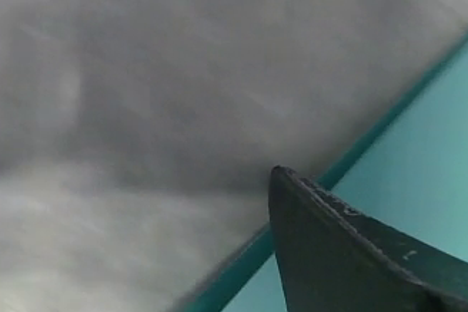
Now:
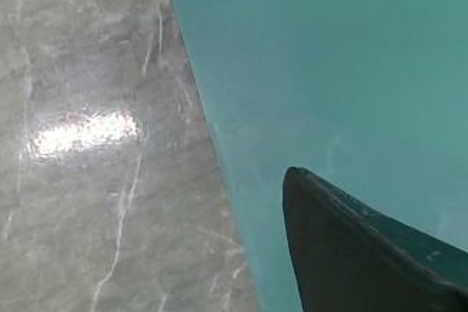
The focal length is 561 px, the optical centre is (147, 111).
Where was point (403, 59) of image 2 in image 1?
out of view
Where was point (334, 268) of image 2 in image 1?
on the gripper
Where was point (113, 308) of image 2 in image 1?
out of view
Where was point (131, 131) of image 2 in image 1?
out of view
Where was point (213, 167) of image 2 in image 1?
out of view
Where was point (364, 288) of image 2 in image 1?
on the gripper
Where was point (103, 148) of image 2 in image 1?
out of view
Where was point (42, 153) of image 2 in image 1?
out of view
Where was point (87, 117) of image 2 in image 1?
out of view
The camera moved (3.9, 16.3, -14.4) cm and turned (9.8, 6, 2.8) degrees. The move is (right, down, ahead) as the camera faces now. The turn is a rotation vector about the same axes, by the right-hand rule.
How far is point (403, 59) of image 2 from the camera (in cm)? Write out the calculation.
Match in image 1: out of view, so can't triangulate
Depth ≈ 32.7 cm
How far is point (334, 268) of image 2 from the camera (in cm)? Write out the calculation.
Match in image 1: it moves with the camera, so can't triangulate
Depth ≈ 10.9 cm
